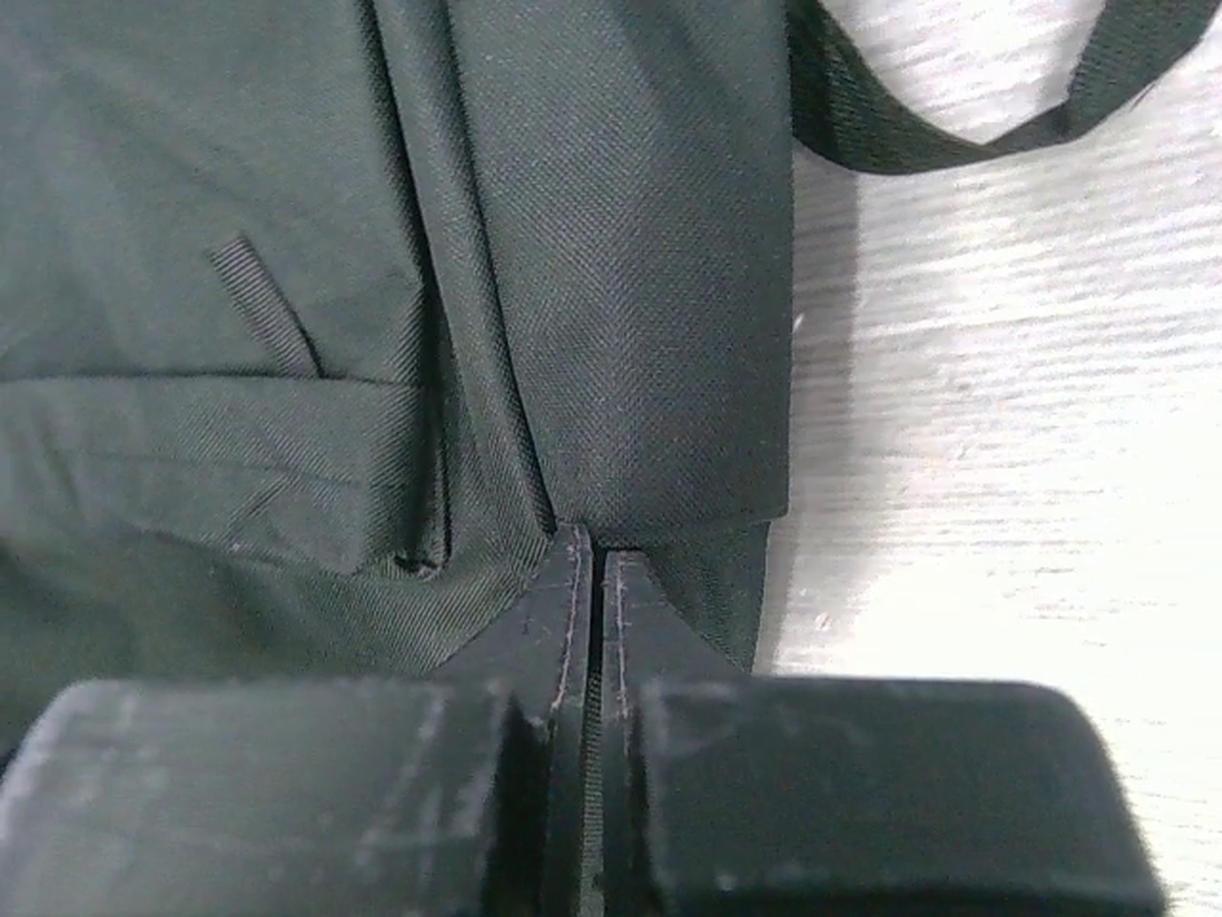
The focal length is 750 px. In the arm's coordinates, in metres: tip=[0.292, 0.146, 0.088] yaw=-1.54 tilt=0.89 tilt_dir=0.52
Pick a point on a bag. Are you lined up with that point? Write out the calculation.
Bag: at (388, 287)
Where the gripper would land, going straight down: (732, 496)
Gap right in the picture ≈ -0.054 m
Gap up in the picture ≈ 0.054 m
Picture right, in the arm's axes = (cos(yaw), sin(yaw)) = (cos(-1.54), sin(-1.54)) = (0.031, -1.000)
Picture up, in the arm's axes = (-sin(yaw), cos(yaw)) = (1.000, 0.031)
Move = gap right · picture right + gap up · picture up = -0.054 · (0.031, -1.000) + 0.054 · (1.000, 0.031) = (0.052, 0.056) m
New position = tip + move = (0.292, 0.146) + (0.052, 0.056) = (0.344, 0.202) m
Distance to move = √(0.052² + 0.056²) = 0.076 m
Lined up (within 0.02 m)? 0.076 ≥ 0.02, so no
